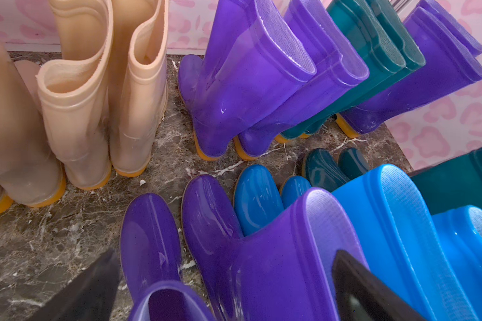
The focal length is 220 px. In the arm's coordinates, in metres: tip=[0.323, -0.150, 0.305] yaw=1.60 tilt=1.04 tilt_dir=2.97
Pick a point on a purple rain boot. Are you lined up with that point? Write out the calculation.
Purple rain boot: at (256, 66)
Where the gripper would land if lowered straight down: (167, 271)
Offset right in the image ~ 0.054 m
Offset up in the image ~ 0.183 m
Image right, in the arm's axes = (cos(yaw), sin(yaw)) = (cos(1.60), sin(1.60)) = (-0.029, 1.000)
Image up, in the arm's axes = (-sin(yaw), cos(yaw)) = (-1.000, -0.029)
Move = offset right * image right + offset up * image up = 0.054 * (-0.029, 1.000) + 0.183 * (-1.000, -0.029) = (-0.185, 0.049) m
Target = tip + move = (0.323, -0.150) + (-0.185, 0.049) = (0.138, -0.101) m
Distance to move = sqrt((-0.185)**2 + 0.049**2) = 0.191 m
Lined up (within 0.02 m)? 0.191 >= 0.02, so no
